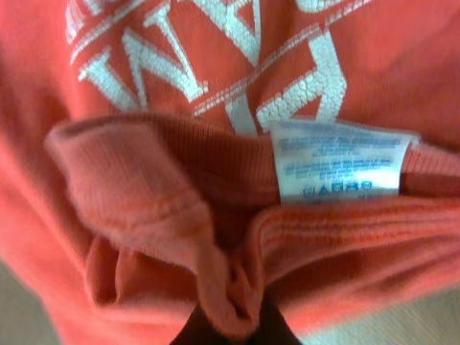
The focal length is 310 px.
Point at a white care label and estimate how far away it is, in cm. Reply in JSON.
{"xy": [338, 159], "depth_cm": 11.8}
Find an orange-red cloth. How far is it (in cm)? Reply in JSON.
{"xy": [366, 254], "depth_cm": 12.3}
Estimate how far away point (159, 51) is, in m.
0.12
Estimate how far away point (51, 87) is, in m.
0.12
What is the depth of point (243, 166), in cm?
11.9
